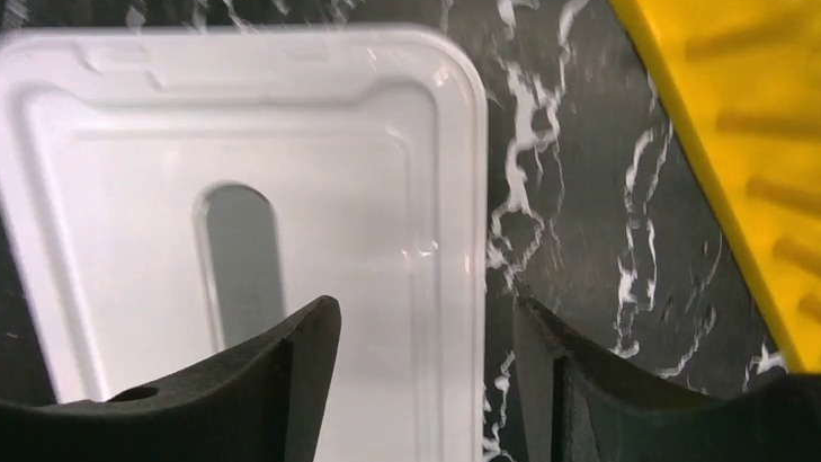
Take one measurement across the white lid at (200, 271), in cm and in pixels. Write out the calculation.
Physical span: about 21.6 cm
Edges: (22, 273), (483, 269)
Span in the image = sqrt((483 - 22)^2 + (273 - 269)^2) = 461 px
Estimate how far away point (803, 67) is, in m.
0.190
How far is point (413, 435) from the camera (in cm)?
25.2
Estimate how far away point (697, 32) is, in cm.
18.9
